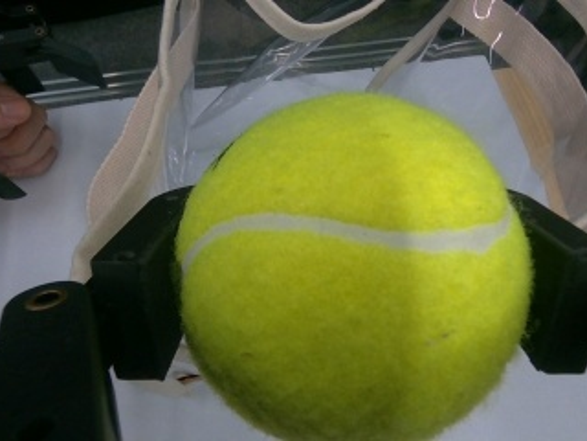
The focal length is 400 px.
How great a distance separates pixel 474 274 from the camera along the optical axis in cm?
6.1

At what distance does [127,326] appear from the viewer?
0.244ft

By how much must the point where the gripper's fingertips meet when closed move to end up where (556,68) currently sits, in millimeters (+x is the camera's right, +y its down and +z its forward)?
(144, -97, 118)

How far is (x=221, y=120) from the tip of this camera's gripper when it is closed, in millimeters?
296

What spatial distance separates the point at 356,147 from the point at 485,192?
24 mm

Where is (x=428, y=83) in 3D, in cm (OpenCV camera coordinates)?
(13.9, -14.1, 40.5)

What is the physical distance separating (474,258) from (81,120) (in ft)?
1.321

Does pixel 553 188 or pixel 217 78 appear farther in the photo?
pixel 217 78

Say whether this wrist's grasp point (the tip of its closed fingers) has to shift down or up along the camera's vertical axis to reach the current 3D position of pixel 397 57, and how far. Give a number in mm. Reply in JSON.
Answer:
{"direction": "up", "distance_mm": 131}

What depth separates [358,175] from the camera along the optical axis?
6.3 centimetres

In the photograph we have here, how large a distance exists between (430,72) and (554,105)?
0.201m

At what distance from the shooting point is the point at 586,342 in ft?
0.244

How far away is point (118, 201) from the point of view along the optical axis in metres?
0.128

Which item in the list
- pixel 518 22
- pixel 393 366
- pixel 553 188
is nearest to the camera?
pixel 393 366

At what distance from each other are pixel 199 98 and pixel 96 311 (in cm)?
35.8

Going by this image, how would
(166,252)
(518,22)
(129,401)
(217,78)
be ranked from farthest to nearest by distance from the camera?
(217,78), (129,401), (518,22), (166,252)

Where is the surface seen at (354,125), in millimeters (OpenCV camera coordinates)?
(11, -17, 70)

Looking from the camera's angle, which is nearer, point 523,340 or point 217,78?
point 523,340

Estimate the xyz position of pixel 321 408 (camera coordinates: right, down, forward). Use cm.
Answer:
(0.5, 2.9, 6.2)

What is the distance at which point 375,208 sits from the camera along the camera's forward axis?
0.198ft

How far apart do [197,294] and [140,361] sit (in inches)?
0.78

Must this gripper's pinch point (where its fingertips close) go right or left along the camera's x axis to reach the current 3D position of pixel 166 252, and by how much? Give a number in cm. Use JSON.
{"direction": "left", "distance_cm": 3.8}

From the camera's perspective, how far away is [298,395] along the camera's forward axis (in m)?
0.062

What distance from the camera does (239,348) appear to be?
63 mm

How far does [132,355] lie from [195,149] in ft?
1.024

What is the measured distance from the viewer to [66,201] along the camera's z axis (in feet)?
1.164
